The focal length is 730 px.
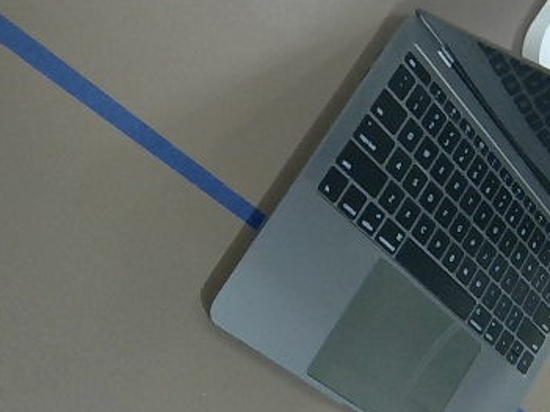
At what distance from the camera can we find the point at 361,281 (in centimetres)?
44.8

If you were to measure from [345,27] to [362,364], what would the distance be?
0.211 m

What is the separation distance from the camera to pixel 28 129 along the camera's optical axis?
0.318 meters

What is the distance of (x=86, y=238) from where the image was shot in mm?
346

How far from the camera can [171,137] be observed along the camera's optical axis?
1.173 ft

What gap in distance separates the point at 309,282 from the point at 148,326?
9.9 cm

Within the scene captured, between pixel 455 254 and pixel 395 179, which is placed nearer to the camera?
pixel 395 179

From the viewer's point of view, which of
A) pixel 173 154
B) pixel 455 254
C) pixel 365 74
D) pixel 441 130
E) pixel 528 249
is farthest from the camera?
pixel 528 249

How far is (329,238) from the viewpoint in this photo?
425 millimetres

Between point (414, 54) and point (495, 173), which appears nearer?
point (414, 54)

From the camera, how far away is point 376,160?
0.432 metres

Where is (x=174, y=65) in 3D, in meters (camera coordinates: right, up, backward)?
(-0.048, 0.068, -0.349)

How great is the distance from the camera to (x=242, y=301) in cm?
40.1

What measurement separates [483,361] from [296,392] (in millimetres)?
167

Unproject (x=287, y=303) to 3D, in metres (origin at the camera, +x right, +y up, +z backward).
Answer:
(0.007, -0.056, -0.419)

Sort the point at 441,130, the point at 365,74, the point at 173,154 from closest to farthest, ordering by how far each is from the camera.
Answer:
the point at 173,154, the point at 365,74, the point at 441,130

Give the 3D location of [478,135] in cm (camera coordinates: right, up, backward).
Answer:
(13.4, 4.7, -47.8)

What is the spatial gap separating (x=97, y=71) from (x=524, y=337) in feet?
1.283

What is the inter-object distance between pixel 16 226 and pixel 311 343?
19.1cm

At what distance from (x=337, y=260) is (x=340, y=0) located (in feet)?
0.492

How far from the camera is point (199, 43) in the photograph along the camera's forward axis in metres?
0.354

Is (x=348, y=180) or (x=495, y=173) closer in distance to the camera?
(x=348, y=180)

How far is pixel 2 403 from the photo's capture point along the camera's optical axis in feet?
1.125
